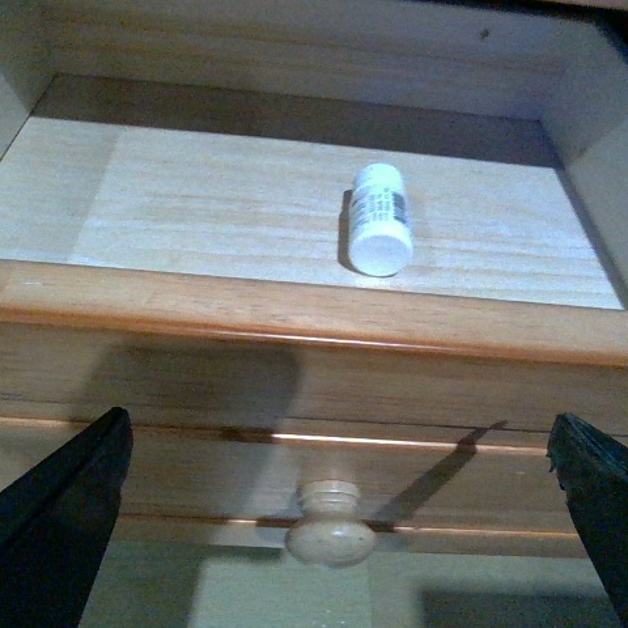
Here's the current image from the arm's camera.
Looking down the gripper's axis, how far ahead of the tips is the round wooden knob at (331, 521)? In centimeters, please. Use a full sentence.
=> The round wooden knob at (331, 521) lies ahead of the gripper tips, along the gripper axis, by 1.7 cm.
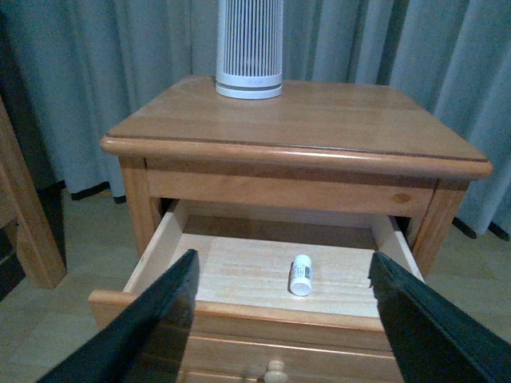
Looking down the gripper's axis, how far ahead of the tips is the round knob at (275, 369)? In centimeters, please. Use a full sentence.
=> The round knob at (275, 369) lies ahead of the gripper tips, along the gripper axis, by 11.0 cm.
